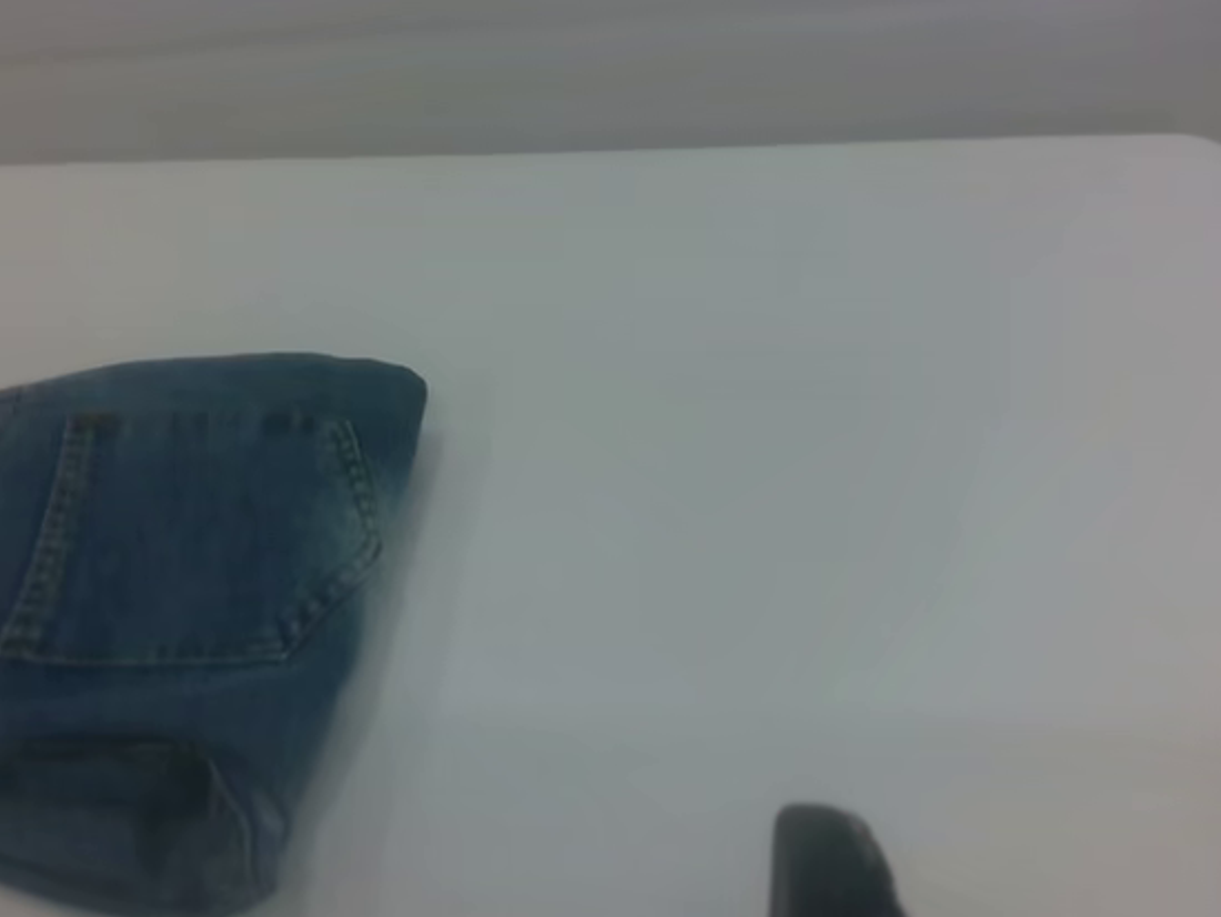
The pocket at (205, 536) width (inches)? Answer in JSON.
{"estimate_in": 4.3}
